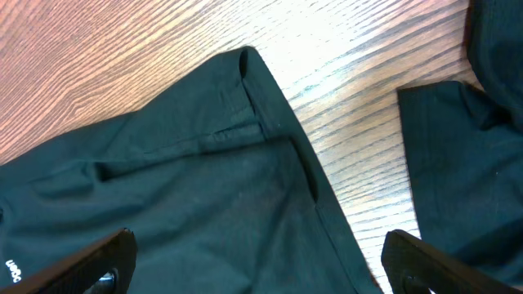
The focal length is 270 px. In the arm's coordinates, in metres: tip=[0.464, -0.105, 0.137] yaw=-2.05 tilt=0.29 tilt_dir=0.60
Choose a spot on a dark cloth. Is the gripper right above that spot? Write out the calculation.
Dark cloth: pixel (194, 171)
Going straight down, the gripper lands at: (302, 140)
Error right in the image ≈ -0.102 m
Error up in the image ≈ -0.040 m
Image right, in the arm's axes = (cos(yaw), sin(yaw)) = (cos(-2.05), sin(-2.05)) = (-0.461, -0.887)
Image up, in the arm's axes = (-sin(yaw), cos(yaw)) = (0.887, -0.461)
Move = error right × image right + error up × image up = -0.102 × (-0.461, -0.887) + (-0.040) × (0.887, -0.461) = (0.012, 0.109) m
Goal = tip + move = (0.464, -0.105) + (0.012, 0.109) = (0.476, 0.004) m
Distance to move = √(0.012² + 0.109²) = 0.110 m
Lined up (within 0.02 m)? 0.110 ≥ 0.02, so no
